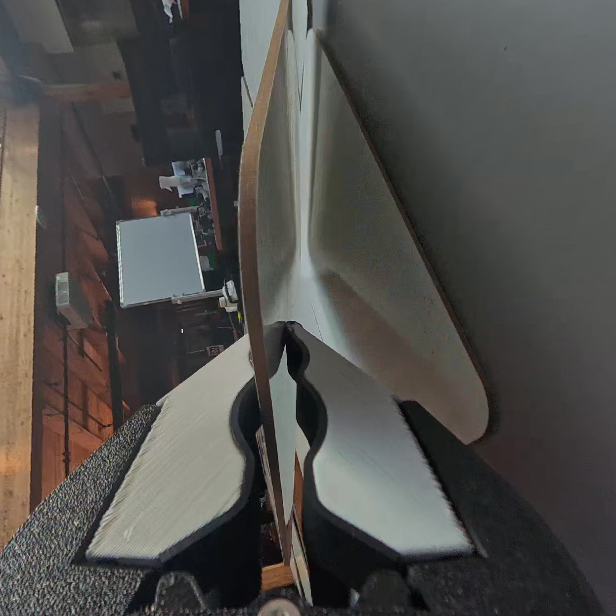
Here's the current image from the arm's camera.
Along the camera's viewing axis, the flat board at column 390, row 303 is 0.255 metres out.
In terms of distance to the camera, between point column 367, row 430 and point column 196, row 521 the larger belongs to point column 367, row 430.
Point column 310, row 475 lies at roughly 0.073 metres from the camera.
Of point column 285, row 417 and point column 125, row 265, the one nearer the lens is point column 285, row 417.
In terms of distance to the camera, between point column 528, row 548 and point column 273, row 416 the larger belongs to point column 273, row 416.
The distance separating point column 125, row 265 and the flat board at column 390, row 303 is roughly 3.151 metres.
